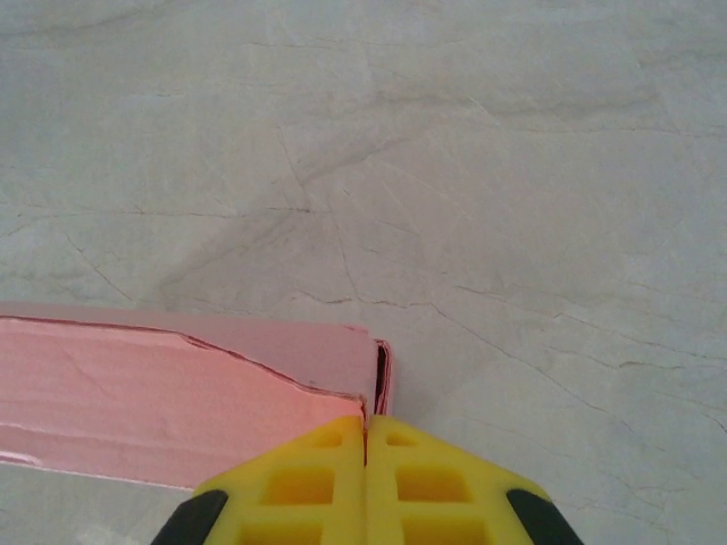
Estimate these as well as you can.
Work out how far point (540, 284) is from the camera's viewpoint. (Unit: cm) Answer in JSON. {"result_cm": 21.8}
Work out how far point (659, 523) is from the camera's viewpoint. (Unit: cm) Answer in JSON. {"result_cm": 18.3}
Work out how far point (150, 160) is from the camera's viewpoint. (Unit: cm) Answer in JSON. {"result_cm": 26.3}
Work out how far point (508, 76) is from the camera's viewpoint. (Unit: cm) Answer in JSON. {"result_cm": 25.7}
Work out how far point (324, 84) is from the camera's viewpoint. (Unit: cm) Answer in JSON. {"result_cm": 26.7}
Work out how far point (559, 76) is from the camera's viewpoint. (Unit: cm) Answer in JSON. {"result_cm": 25.3}
